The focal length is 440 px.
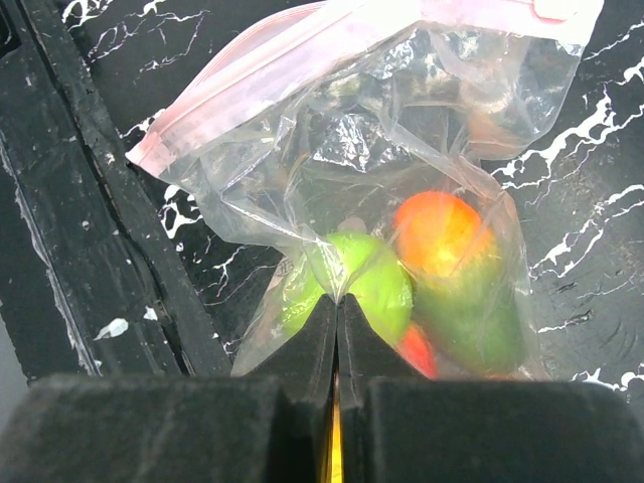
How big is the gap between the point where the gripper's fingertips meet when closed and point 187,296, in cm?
22.1

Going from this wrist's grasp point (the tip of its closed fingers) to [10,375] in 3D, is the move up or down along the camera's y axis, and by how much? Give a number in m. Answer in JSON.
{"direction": "down", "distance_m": 0.087}

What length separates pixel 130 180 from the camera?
0.365m

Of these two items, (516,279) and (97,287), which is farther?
(97,287)

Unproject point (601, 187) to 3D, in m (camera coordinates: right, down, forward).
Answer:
(0.191, -0.037, 0.289)

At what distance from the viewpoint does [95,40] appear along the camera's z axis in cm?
39.2

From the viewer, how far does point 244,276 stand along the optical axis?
33.1 cm

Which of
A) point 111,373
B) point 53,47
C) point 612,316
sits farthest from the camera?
point 53,47

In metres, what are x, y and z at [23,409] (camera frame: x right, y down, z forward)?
(-0.023, 0.013, 0.034)

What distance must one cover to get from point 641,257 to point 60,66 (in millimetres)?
489

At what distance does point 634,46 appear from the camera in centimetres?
29.8

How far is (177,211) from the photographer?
351 mm

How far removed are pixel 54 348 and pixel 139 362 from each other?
7.3 cm

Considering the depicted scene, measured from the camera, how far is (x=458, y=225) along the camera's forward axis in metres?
0.200

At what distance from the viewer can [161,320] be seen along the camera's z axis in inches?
13.50

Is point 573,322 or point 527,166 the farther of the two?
point 527,166

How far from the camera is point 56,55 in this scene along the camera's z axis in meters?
0.399

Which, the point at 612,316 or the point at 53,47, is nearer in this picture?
the point at 612,316

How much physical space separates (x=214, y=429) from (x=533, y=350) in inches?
11.66

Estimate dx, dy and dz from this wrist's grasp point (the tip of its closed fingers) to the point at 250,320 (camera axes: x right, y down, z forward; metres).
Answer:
(-0.058, 0.038, 0.176)

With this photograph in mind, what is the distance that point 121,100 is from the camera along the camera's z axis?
1.237 ft

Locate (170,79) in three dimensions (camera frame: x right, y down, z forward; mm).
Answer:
(-126, -135, 370)

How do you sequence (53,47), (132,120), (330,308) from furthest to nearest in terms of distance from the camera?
(53,47), (132,120), (330,308)

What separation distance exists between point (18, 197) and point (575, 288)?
0.444 m

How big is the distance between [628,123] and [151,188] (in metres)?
0.359

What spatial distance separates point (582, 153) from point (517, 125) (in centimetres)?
4.9

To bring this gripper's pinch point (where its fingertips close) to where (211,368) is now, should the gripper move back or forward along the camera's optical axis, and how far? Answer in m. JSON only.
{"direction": "forward", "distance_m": 0.180}
